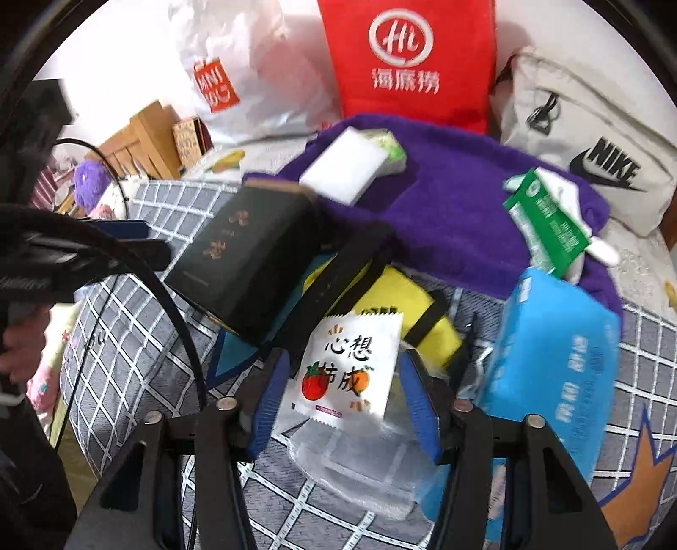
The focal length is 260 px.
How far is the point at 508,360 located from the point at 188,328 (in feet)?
0.816

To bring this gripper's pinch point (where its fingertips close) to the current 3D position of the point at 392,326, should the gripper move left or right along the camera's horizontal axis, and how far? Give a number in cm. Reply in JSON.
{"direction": "right", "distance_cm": 2.3}

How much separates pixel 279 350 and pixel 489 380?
110 millimetres

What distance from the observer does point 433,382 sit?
0.089 m

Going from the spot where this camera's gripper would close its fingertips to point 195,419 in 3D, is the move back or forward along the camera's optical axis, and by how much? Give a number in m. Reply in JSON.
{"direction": "back", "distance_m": 0.058}

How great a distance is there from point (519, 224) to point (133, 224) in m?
0.349

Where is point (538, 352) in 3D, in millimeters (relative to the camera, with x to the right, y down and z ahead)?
(102, 34, 106)

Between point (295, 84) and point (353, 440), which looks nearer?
point (353, 440)

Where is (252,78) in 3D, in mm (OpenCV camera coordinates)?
(-129, -296, 262)

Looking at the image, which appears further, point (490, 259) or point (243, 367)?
point (243, 367)

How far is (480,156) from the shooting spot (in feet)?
0.882

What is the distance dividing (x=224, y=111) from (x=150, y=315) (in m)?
0.328

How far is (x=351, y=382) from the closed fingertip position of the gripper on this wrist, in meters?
0.012

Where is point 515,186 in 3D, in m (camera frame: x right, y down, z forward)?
(0.189, -0.112, 0.226)

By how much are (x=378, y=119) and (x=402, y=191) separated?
0.486ft

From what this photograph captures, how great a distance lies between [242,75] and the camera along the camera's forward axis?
0.255m

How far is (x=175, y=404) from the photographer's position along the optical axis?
171 millimetres

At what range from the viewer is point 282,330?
17.4cm

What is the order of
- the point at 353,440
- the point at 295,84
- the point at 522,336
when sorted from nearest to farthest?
the point at 522,336 → the point at 353,440 → the point at 295,84

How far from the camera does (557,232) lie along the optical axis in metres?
0.153

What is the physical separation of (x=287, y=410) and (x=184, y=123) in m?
0.891

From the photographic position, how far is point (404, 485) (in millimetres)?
125

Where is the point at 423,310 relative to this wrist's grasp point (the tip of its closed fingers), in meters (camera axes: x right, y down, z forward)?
(0.050, -0.022, 0.033)

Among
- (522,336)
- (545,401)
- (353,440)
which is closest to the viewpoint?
(545,401)

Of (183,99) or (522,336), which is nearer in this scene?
(522,336)

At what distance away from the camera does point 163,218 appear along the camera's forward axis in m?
0.310

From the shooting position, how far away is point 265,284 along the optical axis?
174 mm
